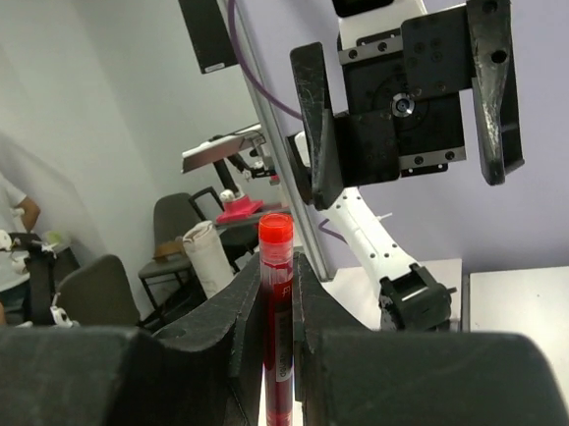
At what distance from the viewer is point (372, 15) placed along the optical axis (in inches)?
10.11

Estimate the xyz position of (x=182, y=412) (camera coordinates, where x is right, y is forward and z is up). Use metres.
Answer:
(-0.014, 0.053, -0.027)

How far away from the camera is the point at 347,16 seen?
26.0 cm

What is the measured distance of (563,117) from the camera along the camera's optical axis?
598mm

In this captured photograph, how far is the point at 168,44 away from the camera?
7.025 ft

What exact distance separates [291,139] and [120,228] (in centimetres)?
234.7

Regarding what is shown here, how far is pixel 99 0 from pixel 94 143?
32.77 inches

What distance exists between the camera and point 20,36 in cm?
233.7

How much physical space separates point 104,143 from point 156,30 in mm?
795

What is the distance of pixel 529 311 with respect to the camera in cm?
58.0

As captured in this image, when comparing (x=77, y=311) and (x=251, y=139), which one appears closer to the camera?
(x=251, y=139)

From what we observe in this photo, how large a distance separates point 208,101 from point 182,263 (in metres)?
0.988

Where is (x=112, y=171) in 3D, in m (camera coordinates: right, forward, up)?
(-1.119, 2.534, 0.272)

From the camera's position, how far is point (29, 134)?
8.363 ft

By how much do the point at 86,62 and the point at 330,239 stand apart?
2166 mm

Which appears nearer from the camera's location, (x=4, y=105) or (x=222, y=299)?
(x=222, y=299)

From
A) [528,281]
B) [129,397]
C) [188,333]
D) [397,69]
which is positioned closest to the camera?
[129,397]

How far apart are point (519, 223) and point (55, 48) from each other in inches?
103.49

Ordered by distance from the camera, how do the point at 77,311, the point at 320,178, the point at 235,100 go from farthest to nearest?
the point at 235,100 > the point at 77,311 > the point at 320,178

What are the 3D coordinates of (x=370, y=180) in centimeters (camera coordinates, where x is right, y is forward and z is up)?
(6.0, 26.8, 2.3)

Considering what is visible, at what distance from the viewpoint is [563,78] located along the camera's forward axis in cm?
57.7

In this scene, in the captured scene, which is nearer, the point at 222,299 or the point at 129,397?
the point at 129,397

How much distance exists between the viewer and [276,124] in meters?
0.774
